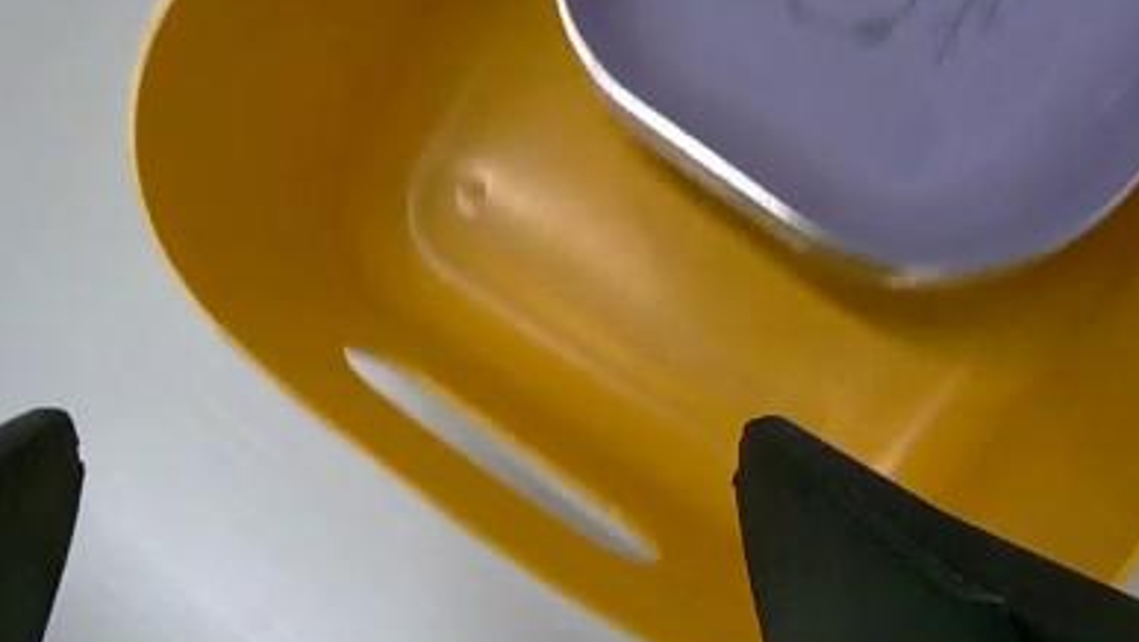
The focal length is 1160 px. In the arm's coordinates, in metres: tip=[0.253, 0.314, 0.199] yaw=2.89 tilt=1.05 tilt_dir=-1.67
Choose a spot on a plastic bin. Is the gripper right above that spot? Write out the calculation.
Plastic bin: pixel (334, 154)
Where the gripper would land: (564, 456)
Offset right in the image ≈ -0.066 m
Offset up in the image ≈ 0.082 m
Image right, in the arm's axes = (cos(yaw), sin(yaw)) = (cos(2.89), sin(2.89)) = (-0.969, 0.249)
Image up, in the arm's axes = (-sin(yaw), cos(yaw)) = (-0.249, -0.969)
Move = offset right × image right + offset up × image up = -0.066 × (-0.969, 0.249) + 0.082 × (-0.249, -0.969) = (0.044, -0.096) m
Goal = tip + move = (0.253, 0.314) + (0.044, -0.096) = (0.297, 0.218) m
Distance to move = √(0.044² + (-0.096)²) = 0.106 m
Lined up (within 0.02 m)? 0.106 ≥ 0.02, so no
